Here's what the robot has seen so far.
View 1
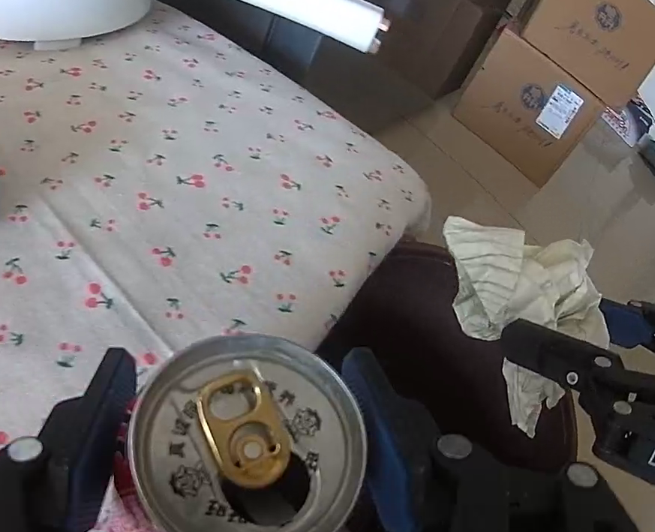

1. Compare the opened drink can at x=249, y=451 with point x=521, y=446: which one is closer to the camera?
opened drink can at x=249, y=451
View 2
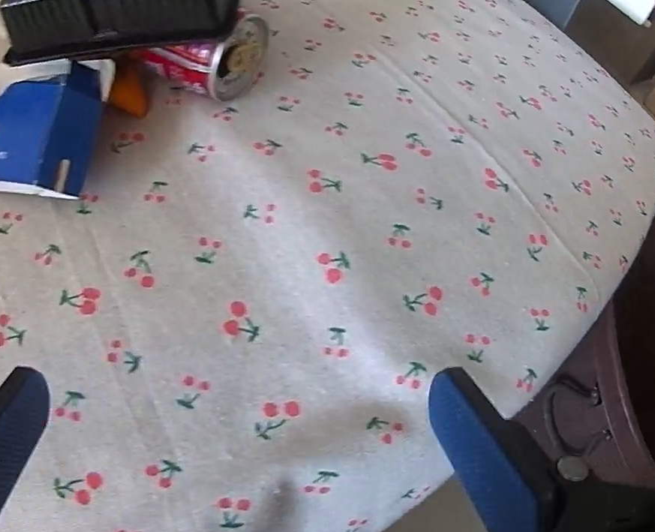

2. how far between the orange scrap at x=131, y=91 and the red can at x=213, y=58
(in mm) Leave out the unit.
51
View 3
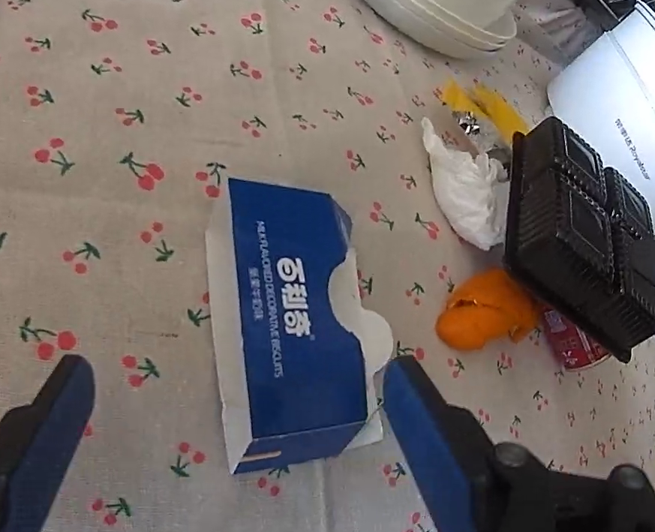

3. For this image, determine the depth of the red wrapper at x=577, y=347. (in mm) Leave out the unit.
242
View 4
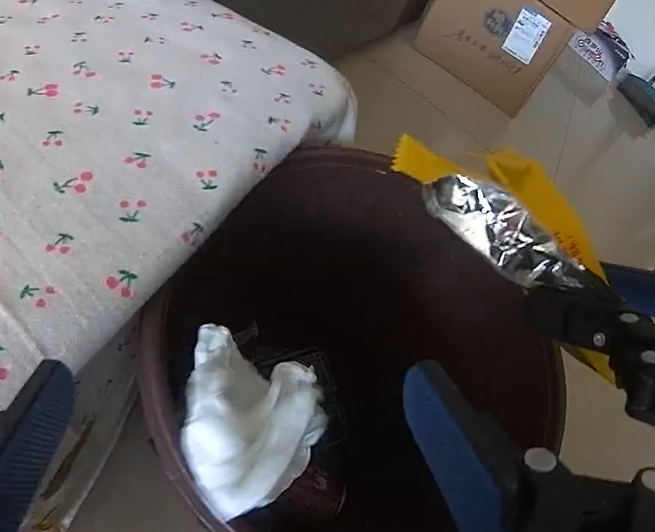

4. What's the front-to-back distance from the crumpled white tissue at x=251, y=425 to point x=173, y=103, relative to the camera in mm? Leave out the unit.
59
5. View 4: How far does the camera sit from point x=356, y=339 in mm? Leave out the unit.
439
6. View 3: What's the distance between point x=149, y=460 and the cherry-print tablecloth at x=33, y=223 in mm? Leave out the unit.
90
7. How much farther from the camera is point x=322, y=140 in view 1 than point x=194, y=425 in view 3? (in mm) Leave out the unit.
212
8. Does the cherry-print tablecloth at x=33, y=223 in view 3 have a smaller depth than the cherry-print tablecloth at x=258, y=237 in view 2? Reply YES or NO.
YES
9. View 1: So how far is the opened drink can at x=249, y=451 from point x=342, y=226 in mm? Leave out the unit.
222
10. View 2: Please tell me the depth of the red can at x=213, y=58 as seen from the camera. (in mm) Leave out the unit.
186
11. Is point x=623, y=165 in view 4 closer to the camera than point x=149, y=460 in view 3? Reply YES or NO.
NO
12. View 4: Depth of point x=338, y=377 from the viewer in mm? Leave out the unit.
484
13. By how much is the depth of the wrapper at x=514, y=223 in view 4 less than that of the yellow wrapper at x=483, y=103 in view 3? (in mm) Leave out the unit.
162
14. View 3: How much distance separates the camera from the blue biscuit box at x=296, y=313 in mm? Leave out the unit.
146
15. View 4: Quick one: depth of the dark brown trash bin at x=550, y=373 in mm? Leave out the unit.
271
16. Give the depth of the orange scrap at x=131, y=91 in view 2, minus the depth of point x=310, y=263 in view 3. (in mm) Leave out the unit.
46
